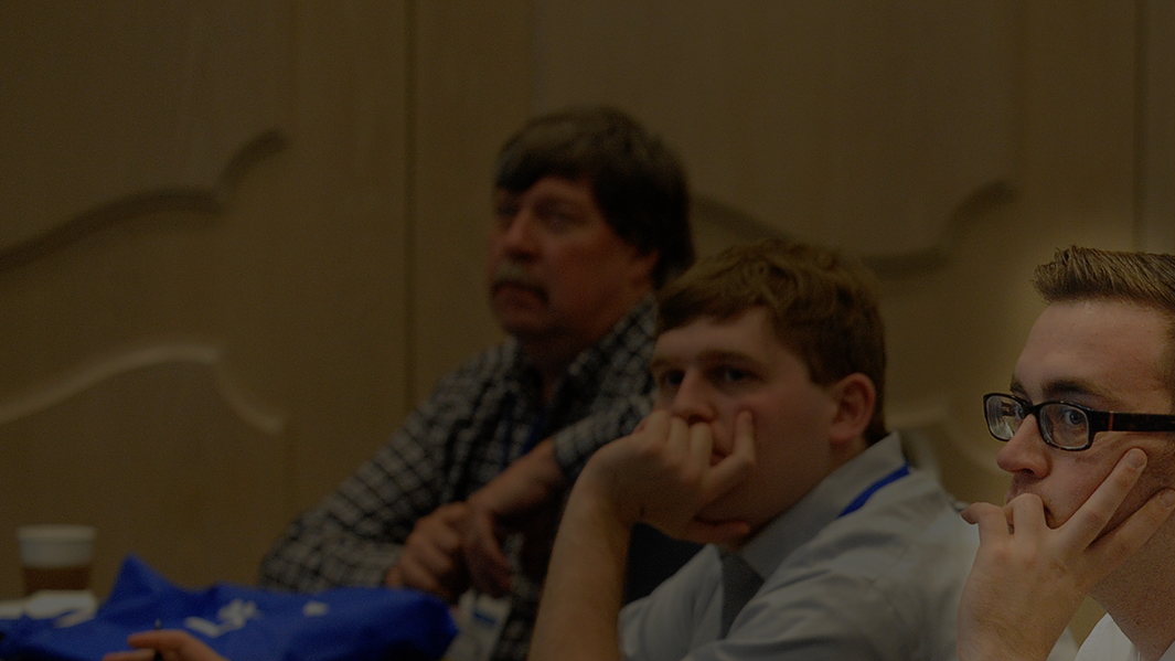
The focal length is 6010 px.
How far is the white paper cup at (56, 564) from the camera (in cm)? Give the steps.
Endpoints: (16, 537), (96, 537)
True span ≈ 8.4 cm
Span in pixels = 96 - 16 = 80 px
Distance from the camera = focal length × true span / span in pixels = 6010 × 8.4 / 80 = 631.0 cm
